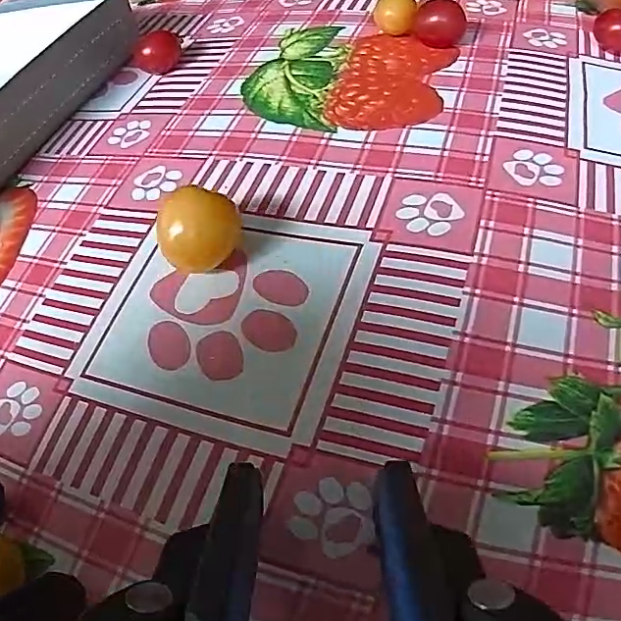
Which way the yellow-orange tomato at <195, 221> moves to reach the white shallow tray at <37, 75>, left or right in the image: left.
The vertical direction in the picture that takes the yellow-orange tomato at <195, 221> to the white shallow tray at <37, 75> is up.
